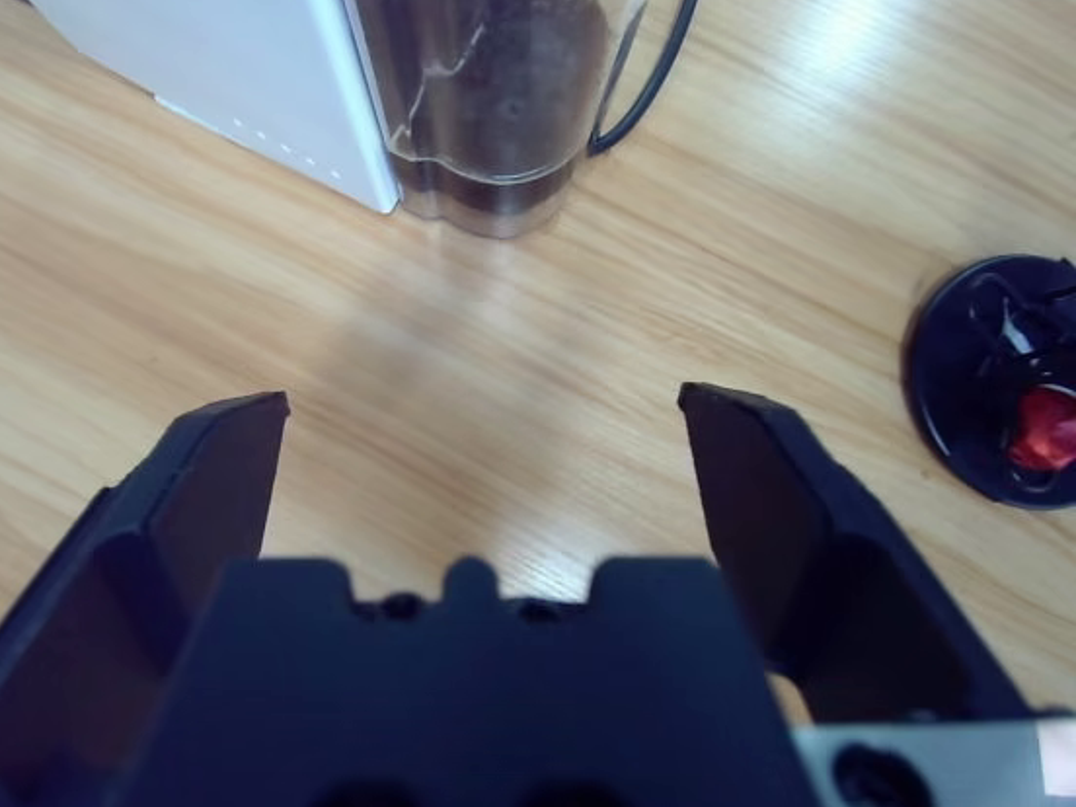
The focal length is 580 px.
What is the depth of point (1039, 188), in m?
0.256
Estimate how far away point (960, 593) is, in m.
0.238
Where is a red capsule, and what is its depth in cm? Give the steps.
Location: (1041, 429)
Edge pixels: (1041, 386), (1041, 470)
Span in the image = 470 - 386 = 84 px
Actual span ≈ 3.1 cm
Depth = focal length · actual span / span in the image = 580 · 3.1 / 84 = 21.4 cm
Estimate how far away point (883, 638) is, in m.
0.069
